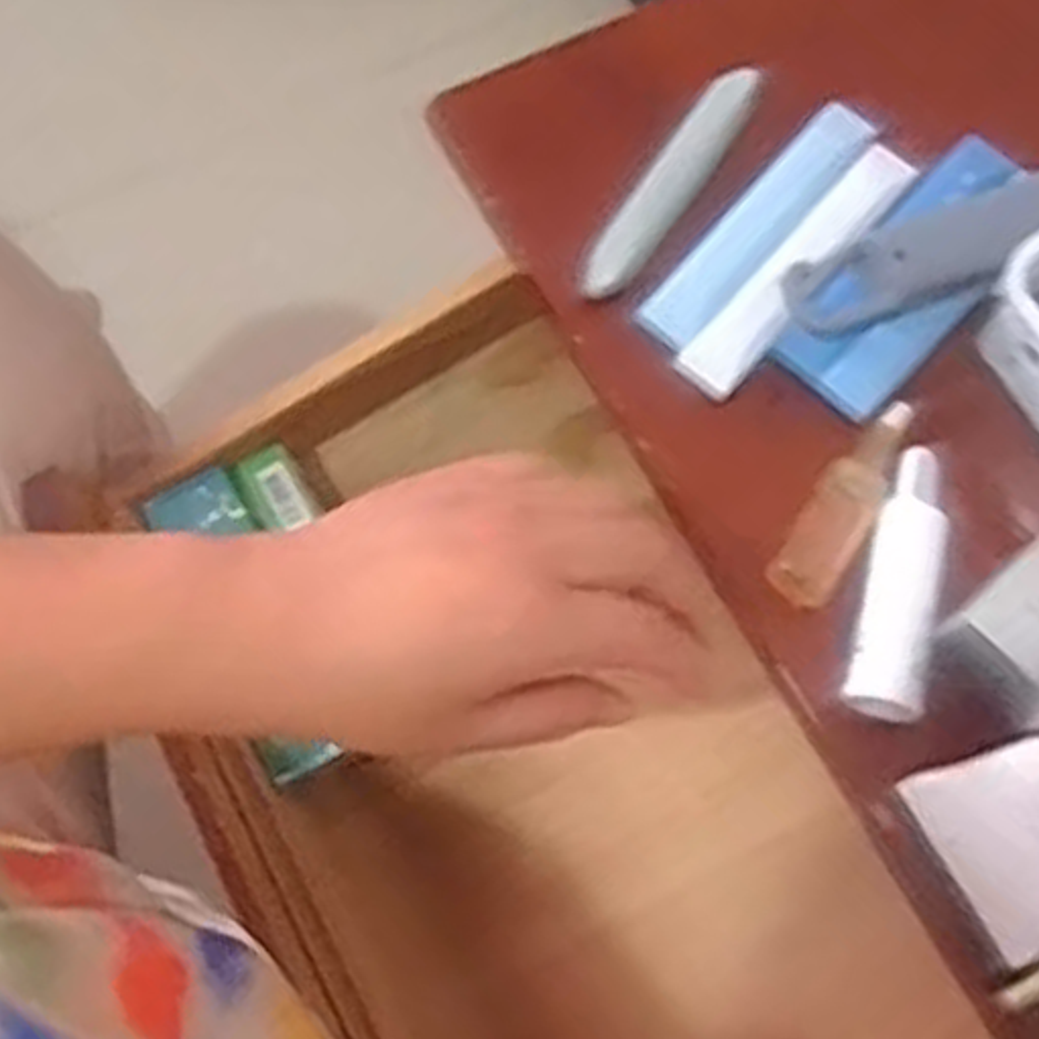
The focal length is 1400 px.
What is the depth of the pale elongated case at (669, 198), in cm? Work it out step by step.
Endpoints: (755, 67), (584, 299)
Real size ≈ 11.2 cm
Apparent size = sqrt((755 - 584)^2 + (299 - 67)^2) = 288 px
Distance from the camera = focal length * real size / apparent size = 1400 * 11.2 / 288 = 54.4 cm
